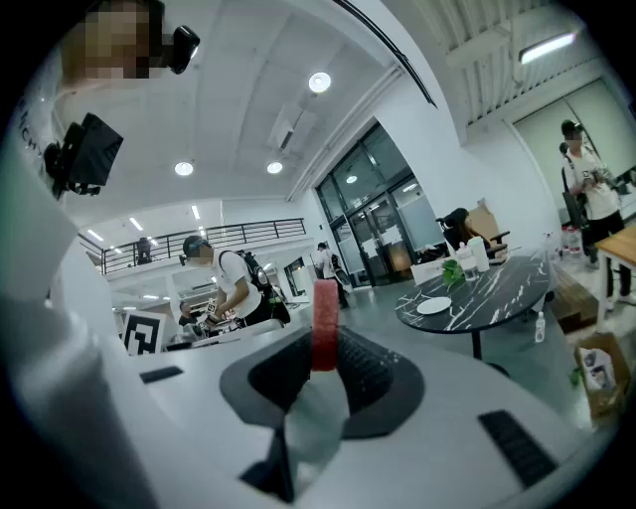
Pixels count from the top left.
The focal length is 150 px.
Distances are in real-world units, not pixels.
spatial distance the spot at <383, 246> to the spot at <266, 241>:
3.95 m.
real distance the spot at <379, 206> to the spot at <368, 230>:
0.84 m.
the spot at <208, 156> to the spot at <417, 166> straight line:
6.54 m.
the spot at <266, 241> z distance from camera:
5.24 m.
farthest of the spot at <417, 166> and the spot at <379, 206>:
The spot at <379, 206>.
